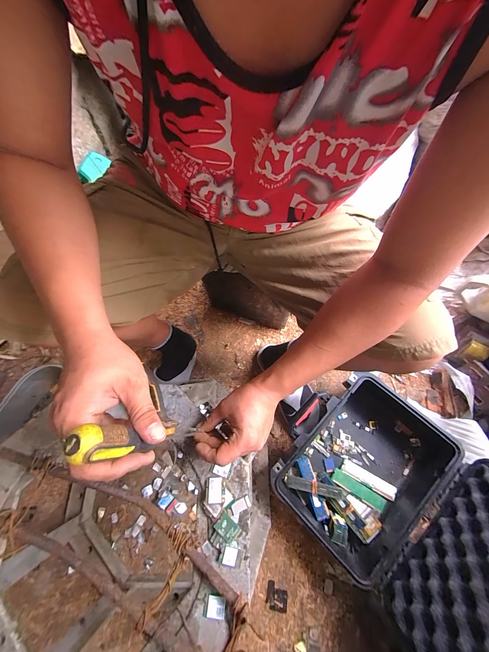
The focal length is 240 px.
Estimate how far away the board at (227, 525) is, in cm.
31.2
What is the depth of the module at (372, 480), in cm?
61.1
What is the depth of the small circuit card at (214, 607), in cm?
28.9
